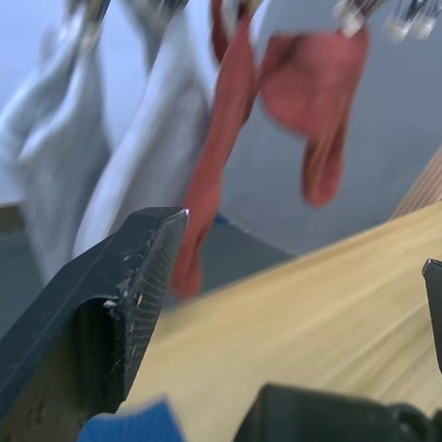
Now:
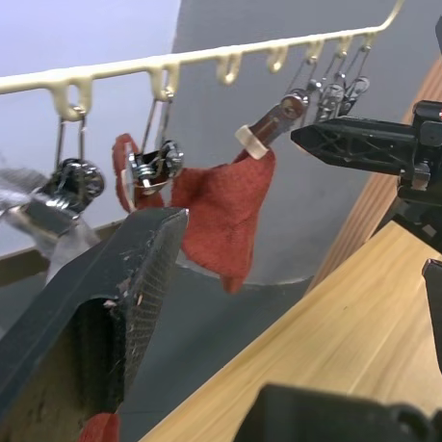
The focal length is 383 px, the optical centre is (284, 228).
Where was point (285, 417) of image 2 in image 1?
on the gripper
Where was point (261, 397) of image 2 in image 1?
on the gripper
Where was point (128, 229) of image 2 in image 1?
on the gripper
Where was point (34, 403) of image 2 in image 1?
on the gripper
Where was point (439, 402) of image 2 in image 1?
out of view
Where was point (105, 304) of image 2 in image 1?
on the gripper
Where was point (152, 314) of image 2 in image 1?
on the gripper
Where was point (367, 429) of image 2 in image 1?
on the gripper
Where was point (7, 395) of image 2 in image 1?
on the gripper
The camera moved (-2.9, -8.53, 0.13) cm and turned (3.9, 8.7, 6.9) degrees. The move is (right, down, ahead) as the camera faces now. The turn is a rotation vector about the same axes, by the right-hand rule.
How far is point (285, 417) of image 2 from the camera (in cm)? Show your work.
Match in image 1: it moves with the camera, so can't triangulate
Estimated depth ≈ 5.4 cm
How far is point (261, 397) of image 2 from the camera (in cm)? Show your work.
Match in image 1: it moves with the camera, so can't triangulate
Estimated depth ≈ 5.6 cm
